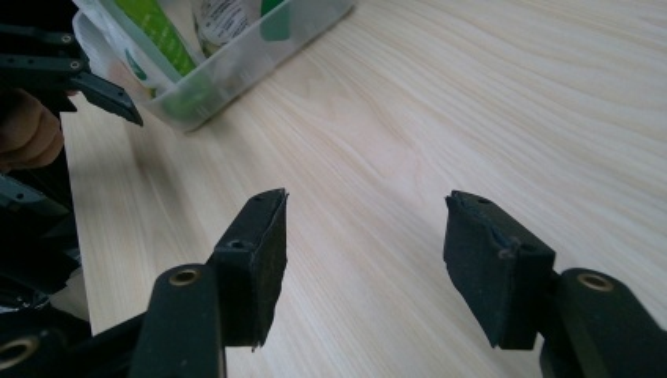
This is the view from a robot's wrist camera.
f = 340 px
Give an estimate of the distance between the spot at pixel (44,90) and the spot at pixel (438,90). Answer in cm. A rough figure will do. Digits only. 26
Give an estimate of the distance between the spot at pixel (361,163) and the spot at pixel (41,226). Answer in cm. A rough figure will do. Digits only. 130
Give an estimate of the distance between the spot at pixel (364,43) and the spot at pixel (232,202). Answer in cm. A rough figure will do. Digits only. 18
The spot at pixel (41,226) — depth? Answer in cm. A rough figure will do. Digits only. 110
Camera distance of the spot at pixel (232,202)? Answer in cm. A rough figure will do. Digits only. 26
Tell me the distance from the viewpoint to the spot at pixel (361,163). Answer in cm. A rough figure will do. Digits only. 24
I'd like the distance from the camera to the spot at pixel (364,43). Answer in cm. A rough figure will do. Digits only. 30
